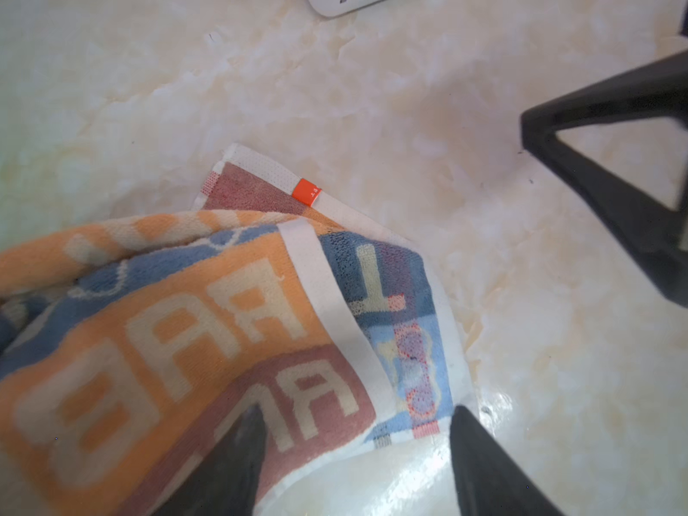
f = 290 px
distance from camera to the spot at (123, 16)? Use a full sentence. Looking through the camera, the spot at (123, 16) is about 237mm away.
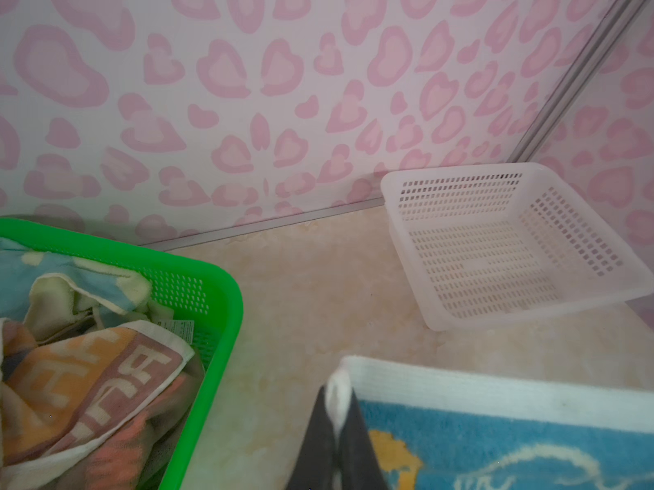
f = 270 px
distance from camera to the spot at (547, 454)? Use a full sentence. Looking through the camera, the spot at (547, 454) is about 102mm away.
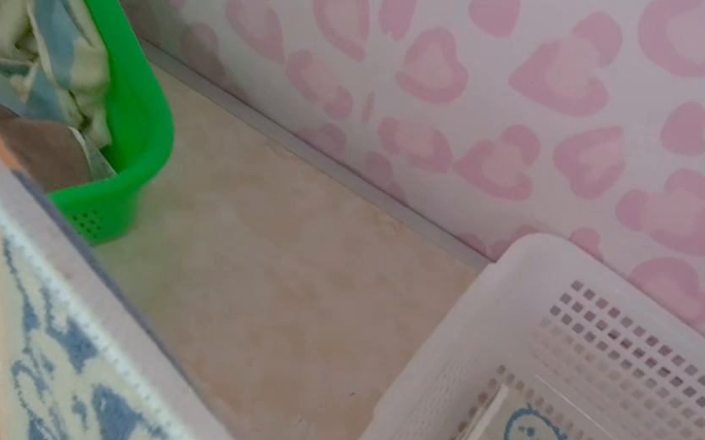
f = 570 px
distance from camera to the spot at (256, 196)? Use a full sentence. Looking through the camera, the spot at (256, 196) is about 524mm away.
